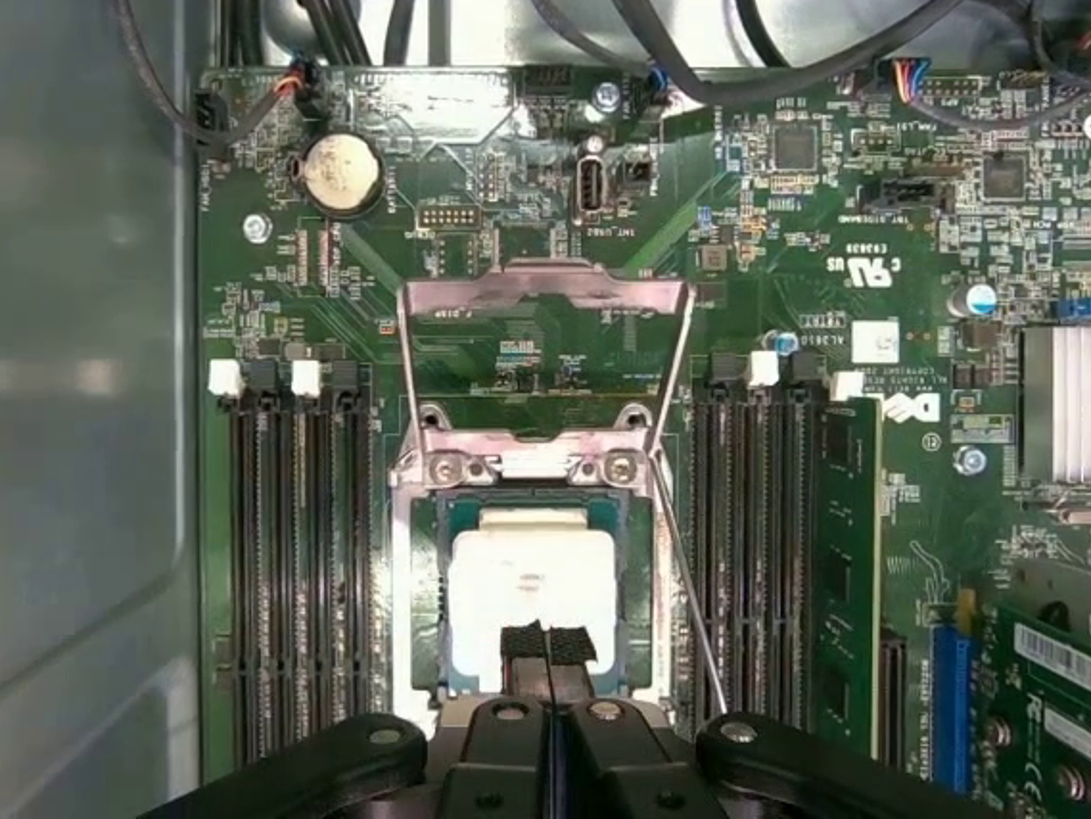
Q1. If the round coin battery located at (342,173) were pushed toward the right edge of the photo, would it get horizontally farther from the cpu located at (533,578)?
A1. No

Q2. Turning the picture 90 degrees clockwise into portrait, which half would hold the round coin battery located at (342,173), the top or bottom?
A2. Top

